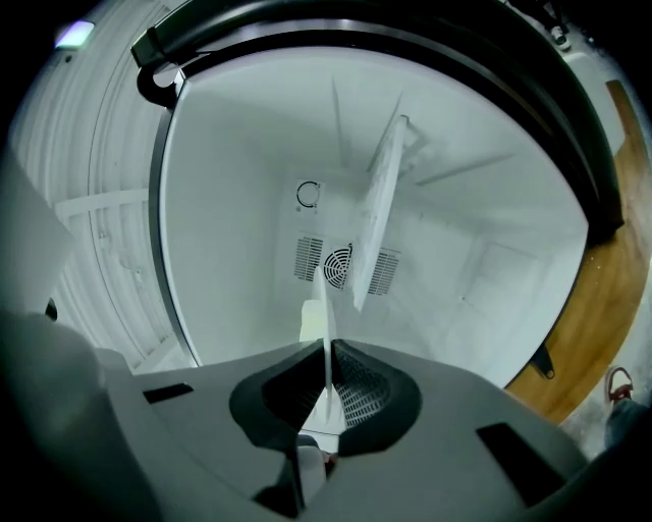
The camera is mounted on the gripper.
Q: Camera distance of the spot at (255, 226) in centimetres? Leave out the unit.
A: 23.7
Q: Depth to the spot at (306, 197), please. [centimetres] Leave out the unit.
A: 26.6
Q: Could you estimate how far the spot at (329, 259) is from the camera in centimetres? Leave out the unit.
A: 29.8
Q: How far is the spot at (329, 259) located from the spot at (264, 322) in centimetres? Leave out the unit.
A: 21.5
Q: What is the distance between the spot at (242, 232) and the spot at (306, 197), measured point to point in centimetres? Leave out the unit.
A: 12.8
